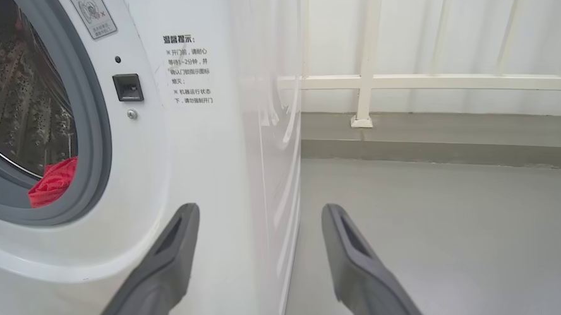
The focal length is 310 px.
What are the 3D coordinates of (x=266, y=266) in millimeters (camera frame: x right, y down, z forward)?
(-16, 120, 330)

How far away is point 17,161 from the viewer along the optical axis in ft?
1.40

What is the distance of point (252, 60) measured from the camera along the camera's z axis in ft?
0.79

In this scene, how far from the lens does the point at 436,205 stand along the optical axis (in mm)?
875

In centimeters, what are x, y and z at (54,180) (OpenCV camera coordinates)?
(-27.3, 2.7, 34.4)

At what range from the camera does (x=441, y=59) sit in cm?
113.4

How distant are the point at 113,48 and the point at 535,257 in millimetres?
877

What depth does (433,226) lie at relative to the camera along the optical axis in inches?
31.25

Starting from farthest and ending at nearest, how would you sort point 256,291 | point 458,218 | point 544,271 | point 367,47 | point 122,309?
1. point 367,47
2. point 458,218
3. point 544,271
4. point 256,291
5. point 122,309

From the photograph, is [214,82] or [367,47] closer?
[214,82]

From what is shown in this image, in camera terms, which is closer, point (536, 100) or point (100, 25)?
point (100, 25)

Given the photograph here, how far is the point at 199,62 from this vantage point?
0.21 meters

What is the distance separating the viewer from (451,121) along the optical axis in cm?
118.9

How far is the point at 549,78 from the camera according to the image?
105.7 cm

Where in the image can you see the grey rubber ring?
(90,144)

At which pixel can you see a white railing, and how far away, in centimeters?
(446, 82), 111.8 centimeters

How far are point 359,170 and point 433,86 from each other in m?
0.40

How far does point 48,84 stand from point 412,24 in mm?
1090

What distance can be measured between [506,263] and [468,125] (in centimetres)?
61.5
